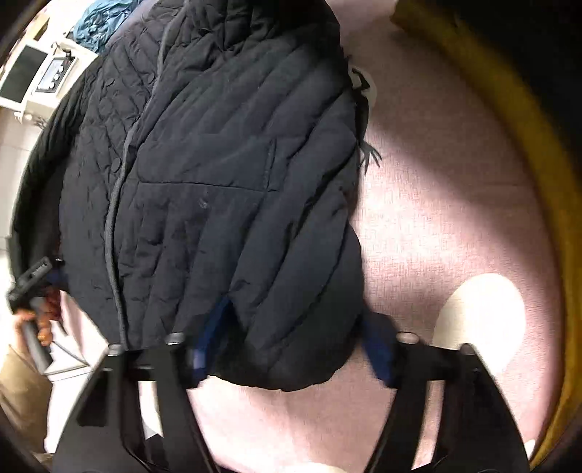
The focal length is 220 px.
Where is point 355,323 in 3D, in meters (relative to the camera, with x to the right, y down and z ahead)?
(0.032, 0.042, 0.101)

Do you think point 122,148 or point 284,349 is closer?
point 284,349

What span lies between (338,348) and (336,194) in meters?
0.07

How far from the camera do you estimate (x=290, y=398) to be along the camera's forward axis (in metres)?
0.13

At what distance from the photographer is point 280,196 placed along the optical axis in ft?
0.33

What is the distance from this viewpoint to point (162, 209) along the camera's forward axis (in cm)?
11.7

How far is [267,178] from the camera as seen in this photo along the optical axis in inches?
4.00

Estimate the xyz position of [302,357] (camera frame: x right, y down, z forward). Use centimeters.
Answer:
(0.5, 5.6, 9.4)

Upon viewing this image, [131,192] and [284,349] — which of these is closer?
[284,349]

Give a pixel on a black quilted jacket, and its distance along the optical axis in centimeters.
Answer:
(204, 174), 10.8 centimeters

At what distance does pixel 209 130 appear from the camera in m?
0.11

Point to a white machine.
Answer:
(32,76)

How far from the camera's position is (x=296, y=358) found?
0.308ft

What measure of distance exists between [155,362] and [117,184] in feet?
0.49

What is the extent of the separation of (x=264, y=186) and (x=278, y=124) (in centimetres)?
3.4

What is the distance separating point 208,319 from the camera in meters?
0.09

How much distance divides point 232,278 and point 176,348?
0.04 metres

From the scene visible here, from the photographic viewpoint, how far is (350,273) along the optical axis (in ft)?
0.33

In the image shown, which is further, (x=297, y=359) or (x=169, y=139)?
(x=169, y=139)
